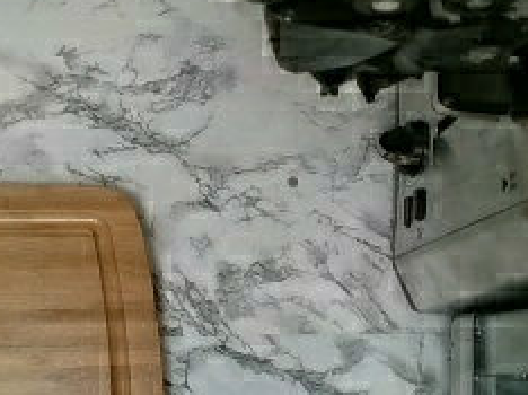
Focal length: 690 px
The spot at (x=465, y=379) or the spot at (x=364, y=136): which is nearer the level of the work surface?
The spot at (x=364, y=136)
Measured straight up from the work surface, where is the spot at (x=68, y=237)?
About 0.8 in
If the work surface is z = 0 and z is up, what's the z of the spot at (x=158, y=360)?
About 0.7 in
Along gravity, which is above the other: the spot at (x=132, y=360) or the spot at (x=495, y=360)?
The spot at (x=495, y=360)
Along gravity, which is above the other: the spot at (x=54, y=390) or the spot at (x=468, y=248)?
The spot at (x=468, y=248)
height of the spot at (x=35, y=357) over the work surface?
About 0.7 in
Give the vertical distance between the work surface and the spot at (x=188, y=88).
About 0.0 in
